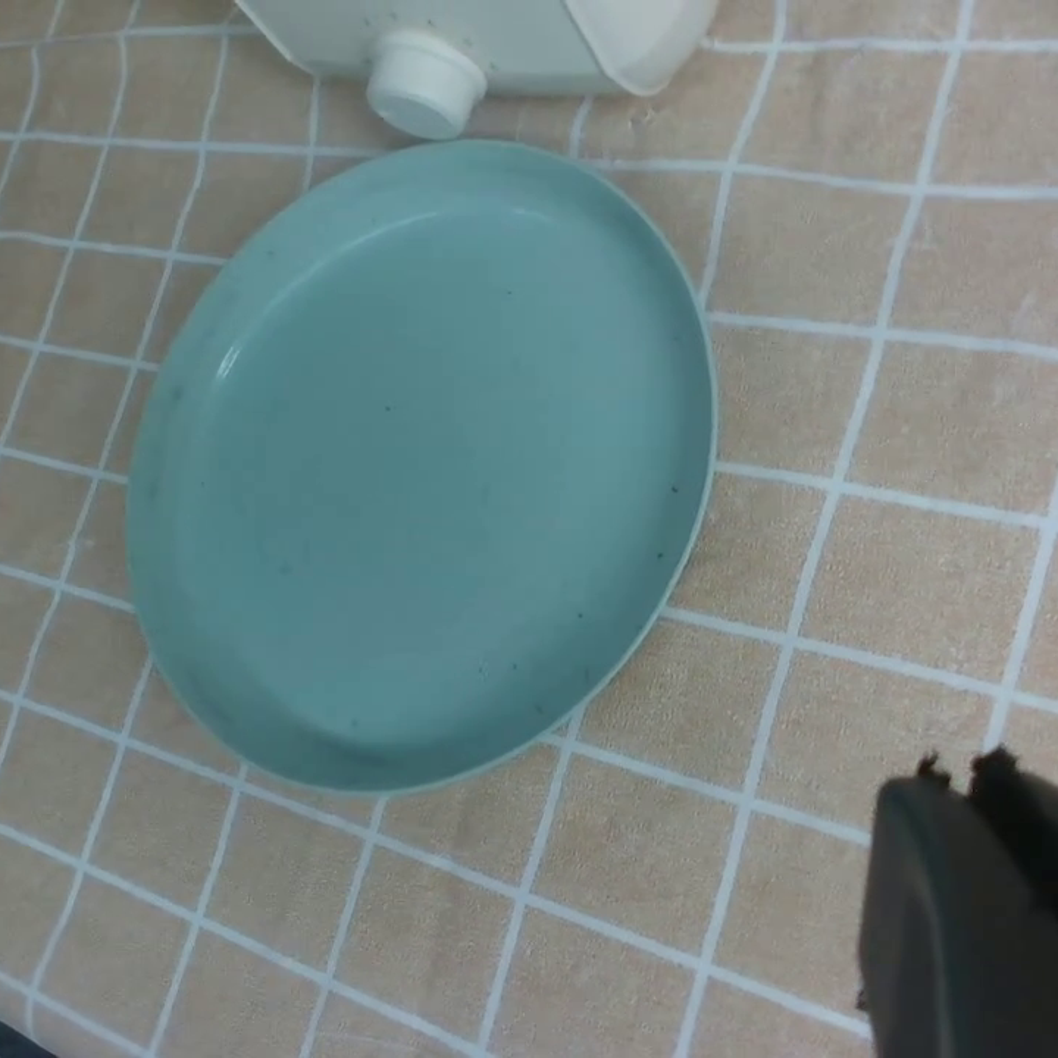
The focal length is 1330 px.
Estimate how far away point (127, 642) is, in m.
0.428
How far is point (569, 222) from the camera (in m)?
0.374
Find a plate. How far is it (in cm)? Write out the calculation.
Location: (416, 494)
Opposite edges: (229, 746), (614, 189)
Size in the image = √((614 - 229)² + (746 - 189)²) = 677 px
Physical size ≈ 18.8 cm
Distance = focal length · physical size / size in the image = 1330 · 18.8 / 677 = 36.9 cm
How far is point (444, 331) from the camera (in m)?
0.392
